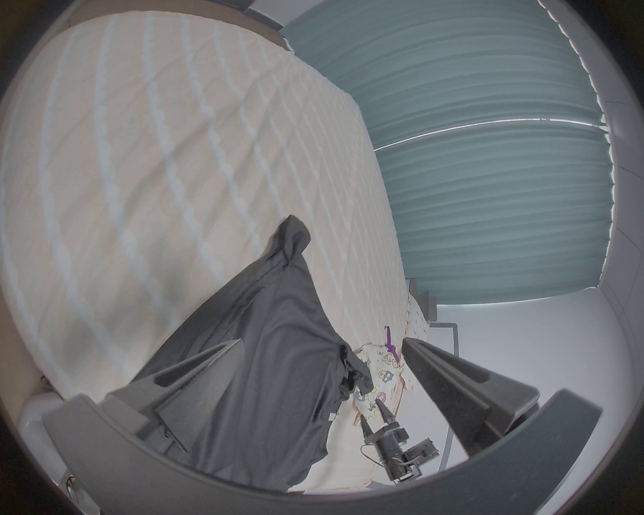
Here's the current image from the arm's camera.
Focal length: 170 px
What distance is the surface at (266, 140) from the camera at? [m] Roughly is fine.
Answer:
0.27 metres.
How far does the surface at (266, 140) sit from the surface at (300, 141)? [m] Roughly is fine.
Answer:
0.11 metres.
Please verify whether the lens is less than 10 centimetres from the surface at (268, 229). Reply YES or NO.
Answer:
NO.
